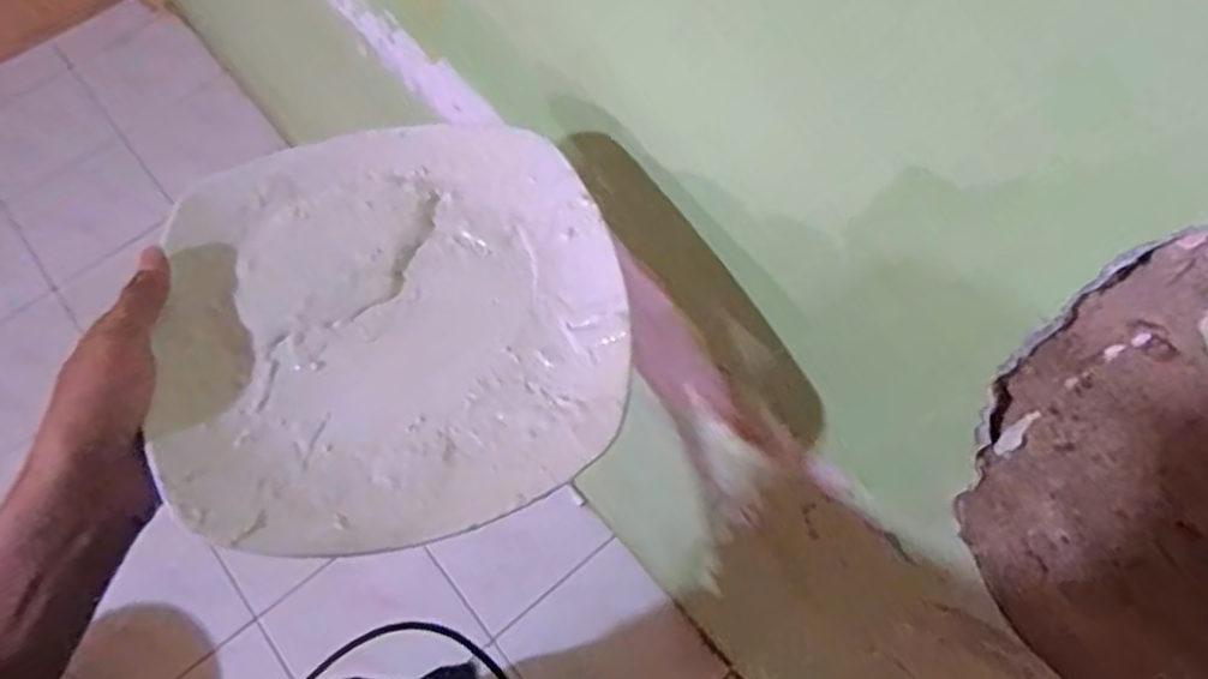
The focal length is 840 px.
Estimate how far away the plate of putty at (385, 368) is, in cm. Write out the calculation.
Edges: (153, 341), (629, 341)
Real size ≈ 23.9 cm
Size in the image = 629 - 153 = 476 px
Distance = focal length × real size / size in the image = 840 × 23.9 / 476 = 42.2 cm
